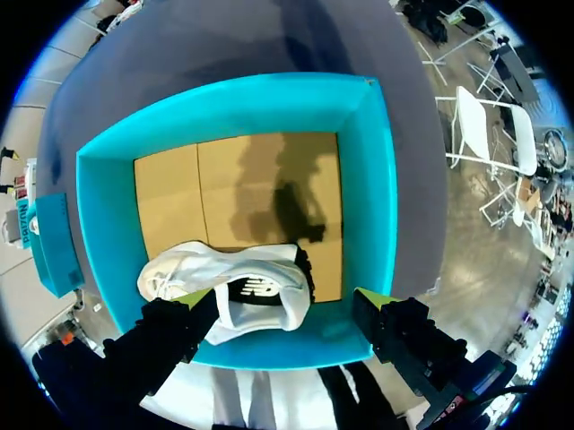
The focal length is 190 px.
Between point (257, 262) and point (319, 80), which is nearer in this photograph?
point (319, 80)

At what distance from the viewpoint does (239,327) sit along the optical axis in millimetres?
201

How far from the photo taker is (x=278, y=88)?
133 mm

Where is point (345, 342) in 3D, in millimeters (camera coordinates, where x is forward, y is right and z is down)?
(192, 75, 154)

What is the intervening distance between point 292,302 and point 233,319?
8.1 centimetres

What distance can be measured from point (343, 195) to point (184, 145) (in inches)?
10.18

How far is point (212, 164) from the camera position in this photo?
26.4 centimetres

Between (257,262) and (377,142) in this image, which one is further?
(257,262)

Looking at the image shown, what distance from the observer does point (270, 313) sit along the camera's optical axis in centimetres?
22.8

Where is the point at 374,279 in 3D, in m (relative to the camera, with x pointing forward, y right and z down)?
(0.171, 0.090, 0.061)

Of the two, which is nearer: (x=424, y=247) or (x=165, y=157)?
(x=165, y=157)

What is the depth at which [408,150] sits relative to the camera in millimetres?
258

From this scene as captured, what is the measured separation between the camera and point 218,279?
195 millimetres

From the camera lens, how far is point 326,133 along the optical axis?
25.4 cm

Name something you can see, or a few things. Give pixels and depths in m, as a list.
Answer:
- box (377, 179): 0.154 m

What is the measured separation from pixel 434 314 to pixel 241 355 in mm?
1983

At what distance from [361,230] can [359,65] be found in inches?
11.24

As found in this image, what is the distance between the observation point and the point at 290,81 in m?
0.123
